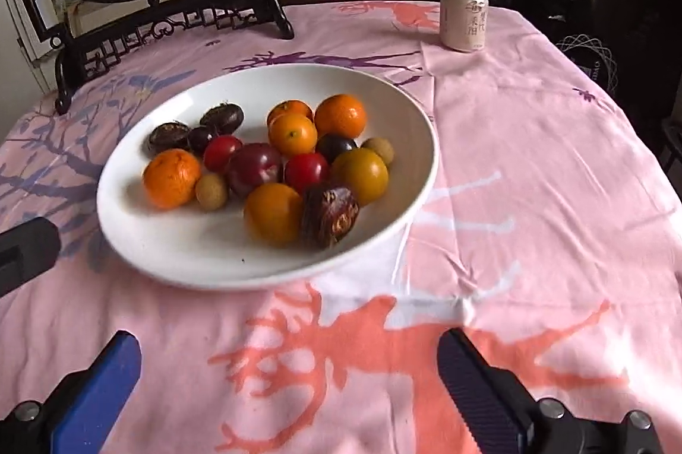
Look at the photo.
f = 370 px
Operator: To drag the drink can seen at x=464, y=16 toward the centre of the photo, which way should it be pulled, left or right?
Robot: Left.
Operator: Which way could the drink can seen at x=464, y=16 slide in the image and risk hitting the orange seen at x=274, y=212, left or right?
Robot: Left.
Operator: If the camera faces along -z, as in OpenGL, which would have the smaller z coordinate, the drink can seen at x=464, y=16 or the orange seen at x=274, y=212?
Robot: The drink can.
